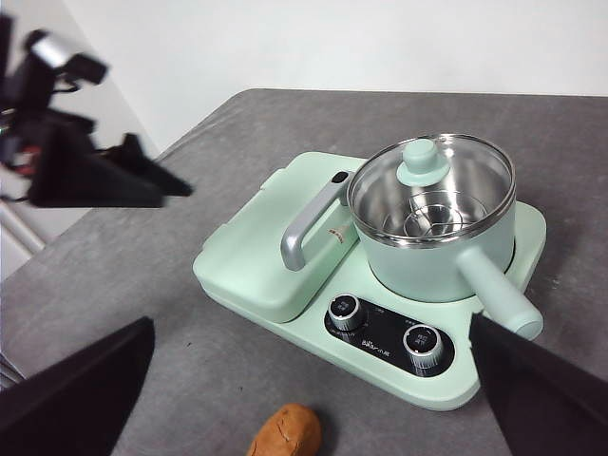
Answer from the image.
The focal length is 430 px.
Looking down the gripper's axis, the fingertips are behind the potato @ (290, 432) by 0.187 m.
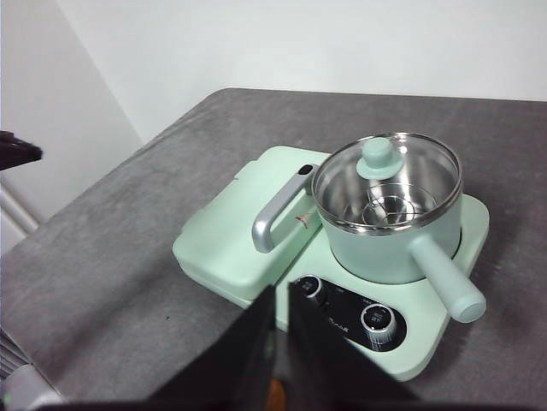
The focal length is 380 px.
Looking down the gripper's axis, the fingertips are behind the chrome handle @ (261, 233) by 0.309 m.
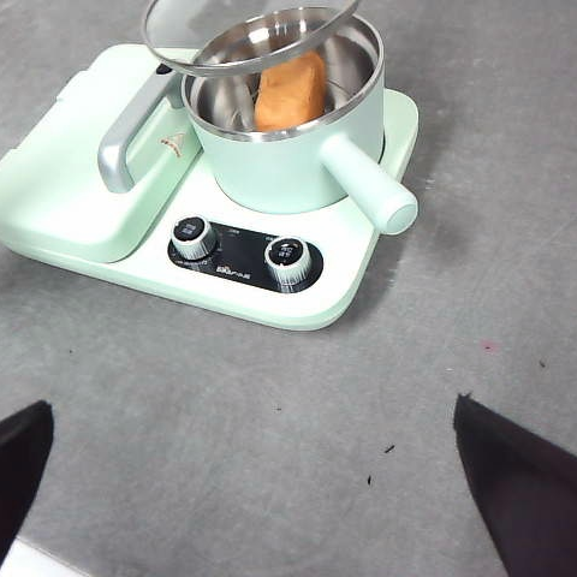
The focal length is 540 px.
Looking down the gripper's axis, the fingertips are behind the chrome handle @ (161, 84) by 0.395 m.
